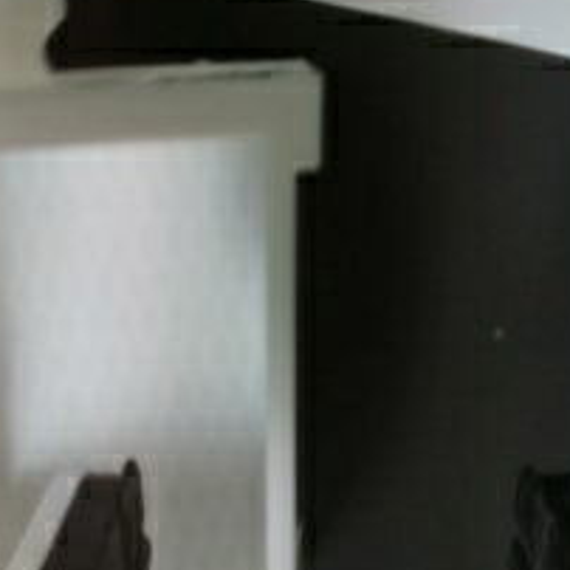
<question>depth from camera for pixel (486, 235)
[a] 5.7 cm
[b] 11.6 cm</question>
<answer>b</answer>
<question>So how far away from us is pixel (35, 421) in this picture?
[a] 12.0 cm
[b] 23.7 cm</question>
<answer>a</answer>
<question>Give me the range from the camera to pixel (424, 514).
[a] 12.9 cm
[b] 18.3 cm
[c] 9.1 cm</question>
<answer>a</answer>
<question>How far off is pixel (86, 447) from whoever took this picture?
[a] 12.2 cm
[b] 2.8 cm
[c] 5.9 cm</question>
<answer>a</answer>
<question>Quick sanity check: pixel (481, 97) more than 5 cm out from the camera?
[a] Yes
[b] No</question>
<answer>a</answer>
